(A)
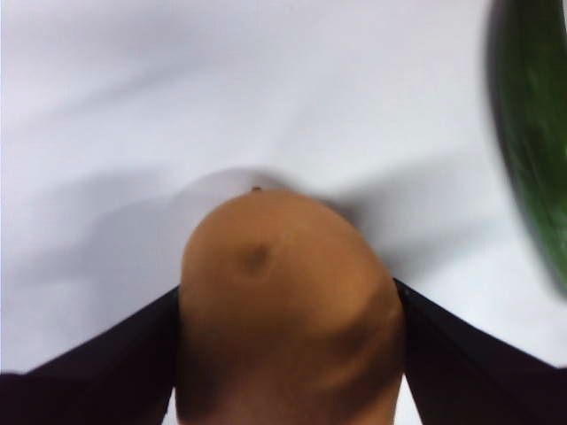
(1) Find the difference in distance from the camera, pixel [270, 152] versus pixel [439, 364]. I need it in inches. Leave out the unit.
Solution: 2
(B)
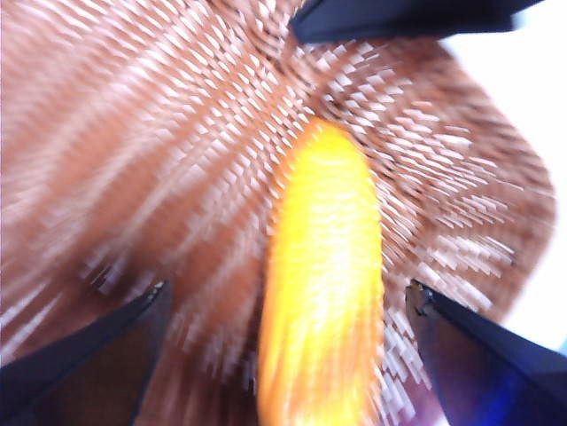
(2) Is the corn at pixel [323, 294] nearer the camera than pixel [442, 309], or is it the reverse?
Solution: pixel [442, 309]
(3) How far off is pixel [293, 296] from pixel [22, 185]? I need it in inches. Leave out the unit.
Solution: 4
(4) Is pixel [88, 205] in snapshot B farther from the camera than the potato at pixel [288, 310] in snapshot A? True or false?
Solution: True.
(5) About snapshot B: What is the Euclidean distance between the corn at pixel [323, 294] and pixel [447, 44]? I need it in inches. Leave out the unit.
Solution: 4
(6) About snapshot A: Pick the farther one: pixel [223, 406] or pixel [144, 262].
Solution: pixel [144, 262]
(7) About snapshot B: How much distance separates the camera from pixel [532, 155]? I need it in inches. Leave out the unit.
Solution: 7
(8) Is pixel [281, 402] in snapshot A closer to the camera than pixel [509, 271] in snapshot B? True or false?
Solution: True.
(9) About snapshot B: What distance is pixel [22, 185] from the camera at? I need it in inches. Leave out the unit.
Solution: 5
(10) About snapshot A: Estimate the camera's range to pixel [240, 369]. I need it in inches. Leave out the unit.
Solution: 3
